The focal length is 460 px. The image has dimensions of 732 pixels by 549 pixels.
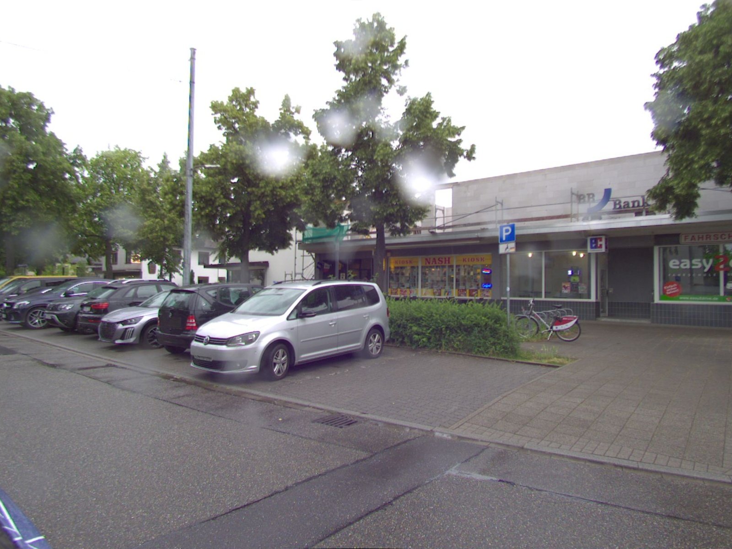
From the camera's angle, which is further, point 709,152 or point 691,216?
point 691,216

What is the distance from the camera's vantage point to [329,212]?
1846 cm

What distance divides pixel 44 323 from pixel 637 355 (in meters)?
16.5

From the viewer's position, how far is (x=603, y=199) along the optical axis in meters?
17.4

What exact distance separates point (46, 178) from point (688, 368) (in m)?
31.2

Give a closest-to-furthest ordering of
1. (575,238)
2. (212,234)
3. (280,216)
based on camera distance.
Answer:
(575,238) → (212,234) → (280,216)

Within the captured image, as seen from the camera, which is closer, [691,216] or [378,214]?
[691,216]

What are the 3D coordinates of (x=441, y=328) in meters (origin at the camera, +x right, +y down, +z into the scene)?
(1.73, 1.21, 10.49)

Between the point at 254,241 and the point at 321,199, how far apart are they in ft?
27.7

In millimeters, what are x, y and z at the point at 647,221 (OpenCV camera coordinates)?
(9877, -1821, 16171)

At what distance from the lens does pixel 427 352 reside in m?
10.5

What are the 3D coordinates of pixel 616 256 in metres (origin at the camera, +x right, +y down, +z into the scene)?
(10.60, -0.73, 19.45)

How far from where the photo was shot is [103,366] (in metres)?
9.20

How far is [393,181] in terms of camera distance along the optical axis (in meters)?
16.4

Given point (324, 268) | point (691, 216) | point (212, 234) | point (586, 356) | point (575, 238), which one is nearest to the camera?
point (586, 356)

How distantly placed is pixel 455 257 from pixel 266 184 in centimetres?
971

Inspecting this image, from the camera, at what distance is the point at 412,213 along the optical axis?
52.5 feet

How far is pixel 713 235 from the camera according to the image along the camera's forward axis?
637 inches

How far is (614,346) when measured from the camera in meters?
11.5

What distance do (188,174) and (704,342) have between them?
60.0ft

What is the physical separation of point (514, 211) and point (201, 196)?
45.3 ft

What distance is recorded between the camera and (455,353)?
10218 mm

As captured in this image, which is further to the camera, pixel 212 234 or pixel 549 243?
pixel 212 234
